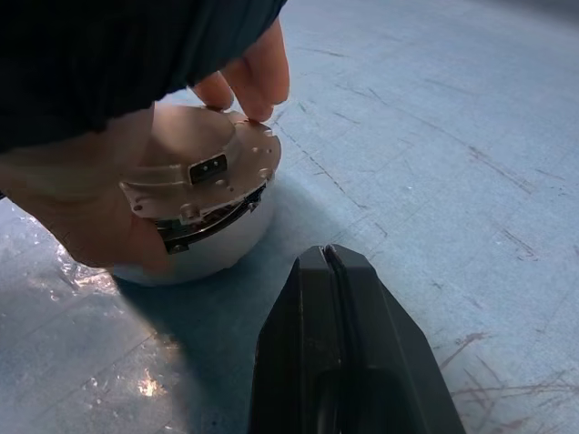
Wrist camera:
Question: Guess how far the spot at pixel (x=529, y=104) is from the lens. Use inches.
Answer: Approximately 10.6 in.

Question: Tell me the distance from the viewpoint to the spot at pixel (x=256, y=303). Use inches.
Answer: Approximately 6.2 in.

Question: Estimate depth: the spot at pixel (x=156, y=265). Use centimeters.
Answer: Approximately 13.2 cm.

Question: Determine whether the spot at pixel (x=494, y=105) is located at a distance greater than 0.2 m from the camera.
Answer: Yes.

